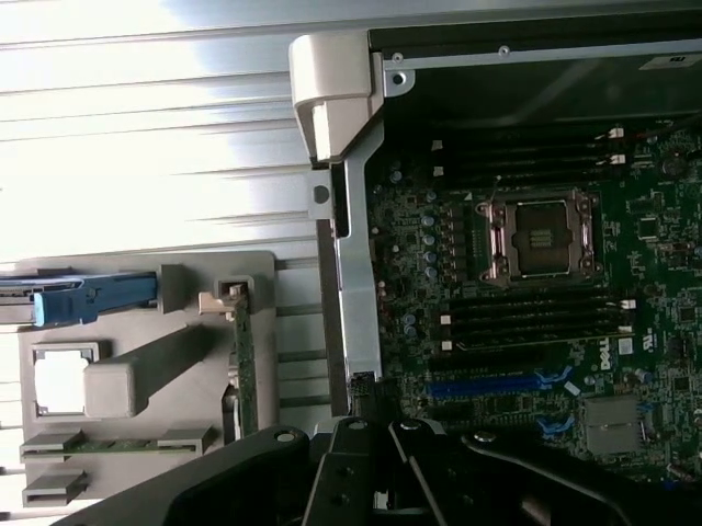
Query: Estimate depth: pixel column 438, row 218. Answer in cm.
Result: Roughly 34.8 cm.
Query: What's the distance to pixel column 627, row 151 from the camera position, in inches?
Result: Roughly 13.8 in.
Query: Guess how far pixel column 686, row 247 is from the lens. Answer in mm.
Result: Roughly 349 mm.
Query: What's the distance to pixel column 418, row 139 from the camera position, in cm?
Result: Roughly 34.0 cm.
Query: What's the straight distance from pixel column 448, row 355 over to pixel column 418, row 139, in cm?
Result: Roughly 17.5 cm.
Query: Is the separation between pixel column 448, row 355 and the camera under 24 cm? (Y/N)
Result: N.
